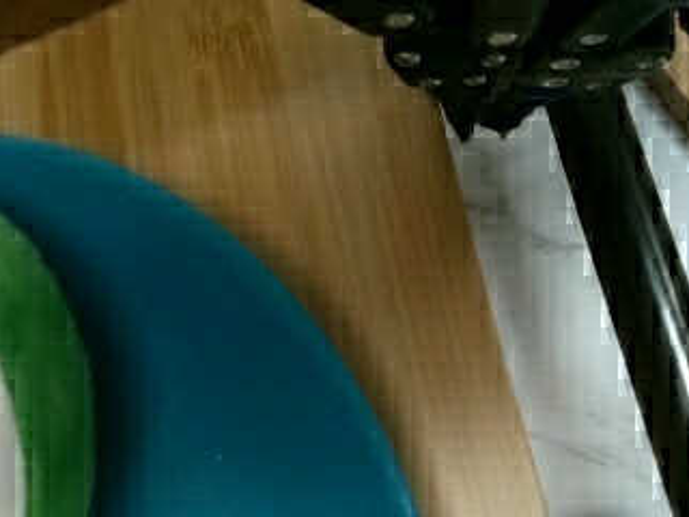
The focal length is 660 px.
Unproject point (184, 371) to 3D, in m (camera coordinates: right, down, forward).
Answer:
(-0.035, 0.025, 0.145)

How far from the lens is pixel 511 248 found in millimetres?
261

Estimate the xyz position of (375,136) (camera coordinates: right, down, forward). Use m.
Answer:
(0.007, -0.029, 0.158)

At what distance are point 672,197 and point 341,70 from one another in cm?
15.6

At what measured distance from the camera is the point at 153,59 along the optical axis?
17.4 centimetres

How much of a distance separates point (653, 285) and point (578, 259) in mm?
85

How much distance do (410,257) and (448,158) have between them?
0.025m

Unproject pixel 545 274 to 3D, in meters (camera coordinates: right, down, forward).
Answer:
(0.078, 0.006, 0.258)

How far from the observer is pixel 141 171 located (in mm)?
169

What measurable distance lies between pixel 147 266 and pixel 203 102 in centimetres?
4.7

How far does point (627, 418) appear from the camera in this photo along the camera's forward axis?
24.6 cm

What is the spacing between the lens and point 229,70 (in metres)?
0.169

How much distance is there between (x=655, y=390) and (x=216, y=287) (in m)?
0.116

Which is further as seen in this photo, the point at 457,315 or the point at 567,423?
the point at 567,423

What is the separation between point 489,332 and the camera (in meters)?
0.145

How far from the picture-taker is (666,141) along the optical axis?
0.255 metres

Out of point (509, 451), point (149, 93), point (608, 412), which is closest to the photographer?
point (509, 451)

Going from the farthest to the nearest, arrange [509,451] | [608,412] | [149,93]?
[608,412] > [149,93] > [509,451]

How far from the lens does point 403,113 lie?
0.157m

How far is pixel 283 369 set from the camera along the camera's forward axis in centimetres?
13.8

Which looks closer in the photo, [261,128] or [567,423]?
[261,128]

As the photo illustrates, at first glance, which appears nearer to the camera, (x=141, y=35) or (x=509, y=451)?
(x=509, y=451)
